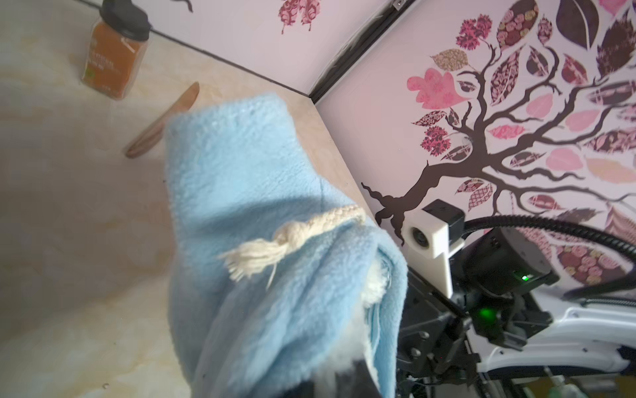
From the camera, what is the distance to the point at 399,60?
73.2 centimetres

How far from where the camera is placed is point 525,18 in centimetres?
56.3

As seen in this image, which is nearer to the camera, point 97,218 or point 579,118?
point 97,218

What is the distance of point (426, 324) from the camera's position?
19.2cm

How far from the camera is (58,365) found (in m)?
0.174

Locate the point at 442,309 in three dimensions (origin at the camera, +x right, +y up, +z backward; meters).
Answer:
(0.109, -0.101, -0.200)

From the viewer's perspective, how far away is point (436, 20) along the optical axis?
66.8cm

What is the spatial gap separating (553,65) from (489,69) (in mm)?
130

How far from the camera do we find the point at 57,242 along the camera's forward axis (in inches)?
8.01

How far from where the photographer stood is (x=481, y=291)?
9.90 inches

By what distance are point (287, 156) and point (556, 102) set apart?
77.4cm

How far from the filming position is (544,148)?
1.855ft

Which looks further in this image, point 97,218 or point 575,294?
point 575,294

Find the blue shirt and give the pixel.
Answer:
(257, 206)

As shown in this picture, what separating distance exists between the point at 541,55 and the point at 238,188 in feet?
2.663

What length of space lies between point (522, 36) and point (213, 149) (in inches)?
32.42

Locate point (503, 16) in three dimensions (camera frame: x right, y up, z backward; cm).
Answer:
(48.1, 42.6, -58.5)

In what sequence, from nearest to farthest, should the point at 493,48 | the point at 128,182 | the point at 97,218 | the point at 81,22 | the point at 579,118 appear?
the point at 97,218 → the point at 128,182 → the point at 81,22 → the point at 579,118 → the point at 493,48
